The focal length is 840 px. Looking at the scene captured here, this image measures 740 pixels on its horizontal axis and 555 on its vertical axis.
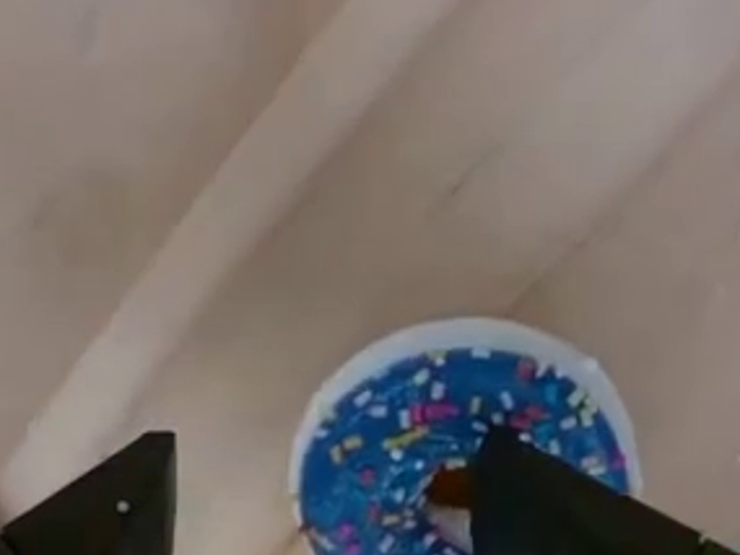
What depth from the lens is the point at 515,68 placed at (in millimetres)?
115

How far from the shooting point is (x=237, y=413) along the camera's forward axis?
12.8cm

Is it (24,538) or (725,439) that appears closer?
(24,538)

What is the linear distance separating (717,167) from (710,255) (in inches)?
0.48

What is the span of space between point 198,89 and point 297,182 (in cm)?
1.8

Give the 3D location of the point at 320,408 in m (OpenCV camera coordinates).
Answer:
(-0.007, 0.018, 0.115)

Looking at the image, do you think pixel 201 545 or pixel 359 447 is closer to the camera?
pixel 359 447

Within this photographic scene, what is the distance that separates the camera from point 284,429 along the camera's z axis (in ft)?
0.422

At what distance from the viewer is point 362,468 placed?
0.114 meters

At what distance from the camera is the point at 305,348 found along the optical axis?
12.5 centimetres

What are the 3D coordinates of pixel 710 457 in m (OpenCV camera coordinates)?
(0.051, 0.028, 0.134)

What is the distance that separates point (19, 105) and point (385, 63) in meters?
0.050

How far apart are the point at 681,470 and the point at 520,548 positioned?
0.169 feet

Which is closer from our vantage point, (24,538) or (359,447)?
(24,538)

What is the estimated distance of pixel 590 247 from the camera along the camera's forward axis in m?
0.123

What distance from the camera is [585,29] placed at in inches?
4.50

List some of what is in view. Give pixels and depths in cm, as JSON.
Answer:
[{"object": "small blue-sprinkled donut", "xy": [458, 509], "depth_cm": 11.8}]

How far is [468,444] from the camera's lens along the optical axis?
114 mm
